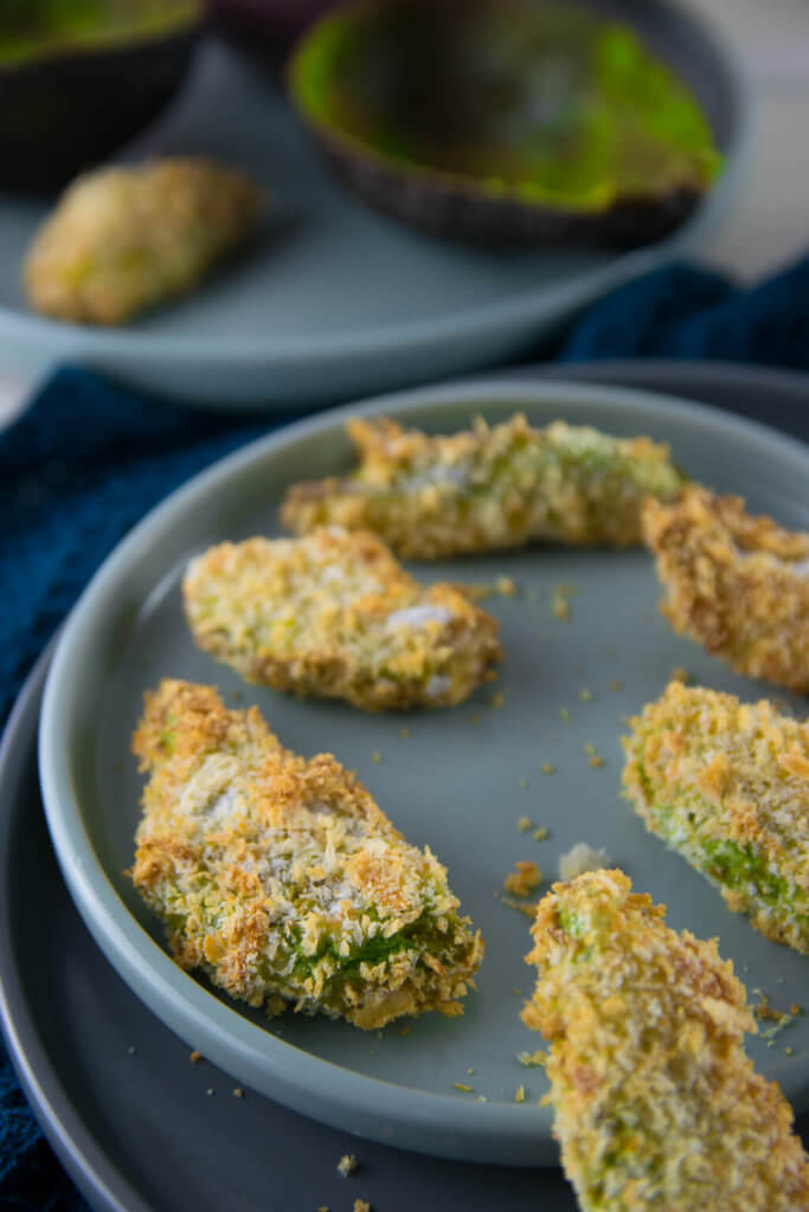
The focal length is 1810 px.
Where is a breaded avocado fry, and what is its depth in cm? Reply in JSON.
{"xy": [489, 487], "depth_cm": 37.5}
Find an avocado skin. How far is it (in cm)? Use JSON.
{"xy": [503, 213], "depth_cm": 44.6}
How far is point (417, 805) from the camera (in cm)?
33.7
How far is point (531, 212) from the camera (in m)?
0.44
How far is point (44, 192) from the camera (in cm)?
51.4
